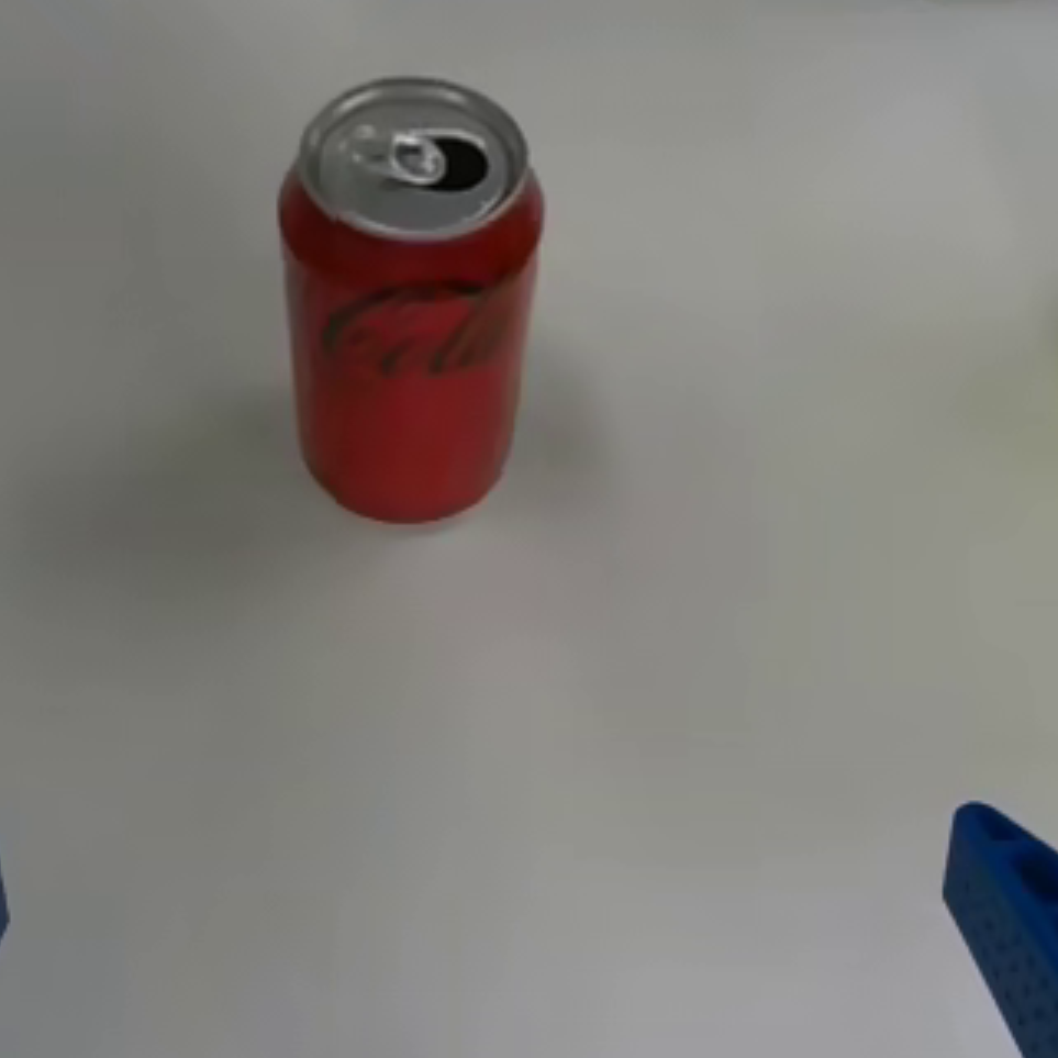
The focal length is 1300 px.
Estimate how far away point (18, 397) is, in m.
0.404
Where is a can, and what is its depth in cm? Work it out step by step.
Position in the image: (410, 242)
Opposite edges: (288, 301), (529, 301)
Apparent size = 529 - 288 = 241 px
Physical size ≈ 6.0 cm
Distance = focal length · physical size / apparent size = 1300 · 6.0 / 241 = 32.4 cm
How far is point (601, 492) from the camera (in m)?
0.405
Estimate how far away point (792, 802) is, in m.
0.353
